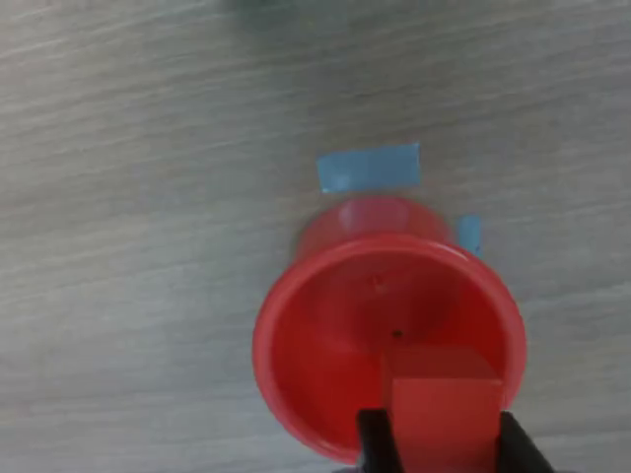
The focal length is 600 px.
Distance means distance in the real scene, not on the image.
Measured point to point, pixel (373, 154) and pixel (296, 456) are 168 mm apart.
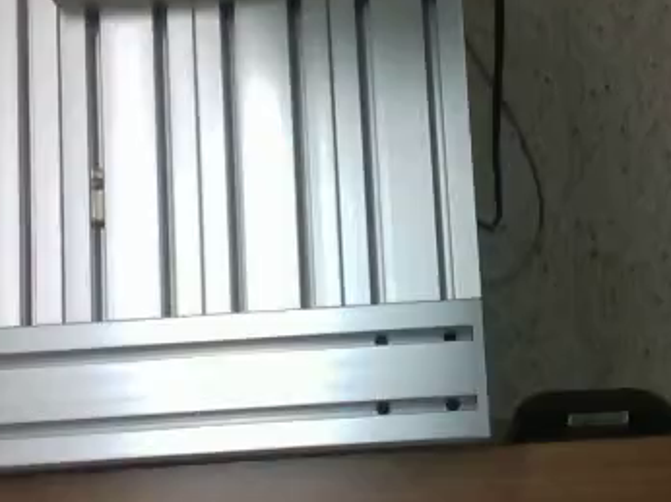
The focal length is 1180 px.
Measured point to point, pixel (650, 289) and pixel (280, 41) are 746 mm apart.
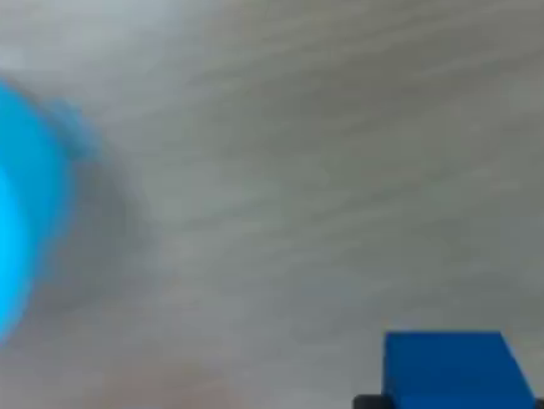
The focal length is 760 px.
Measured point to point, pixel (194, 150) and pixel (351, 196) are 64 mm apart.
